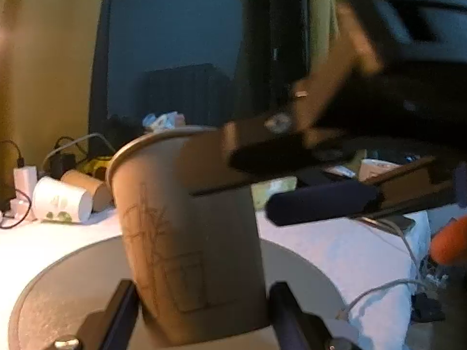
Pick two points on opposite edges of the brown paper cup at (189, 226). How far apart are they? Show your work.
True span ≈ 7.7 cm
Edge pixels: (164, 131), (219, 338)
Span in pixels = √((219 − 164)² + (338 − 131)²) = 214 px
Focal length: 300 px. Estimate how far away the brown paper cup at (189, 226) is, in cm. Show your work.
Depth = focal length × true span / span in pixels = 300 × 7.7 / 214 = 10.8 cm
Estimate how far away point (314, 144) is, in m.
0.063
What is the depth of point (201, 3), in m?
0.848
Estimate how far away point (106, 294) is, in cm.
26.4
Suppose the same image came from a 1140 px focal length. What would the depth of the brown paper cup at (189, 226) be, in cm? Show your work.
Depth = focal length × true span / span in pixels = 1140 × 7.7 / 214 = 41.0 cm
